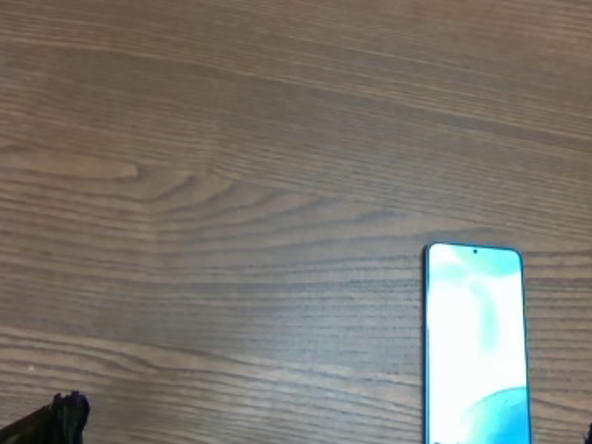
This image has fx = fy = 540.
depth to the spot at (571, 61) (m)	0.46
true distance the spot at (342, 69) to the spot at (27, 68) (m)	0.23
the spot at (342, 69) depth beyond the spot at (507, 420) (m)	0.09
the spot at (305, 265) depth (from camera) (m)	0.38
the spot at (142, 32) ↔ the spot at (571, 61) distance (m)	0.36
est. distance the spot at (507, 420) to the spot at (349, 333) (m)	0.12
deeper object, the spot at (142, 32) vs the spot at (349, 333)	spot at (142, 32)
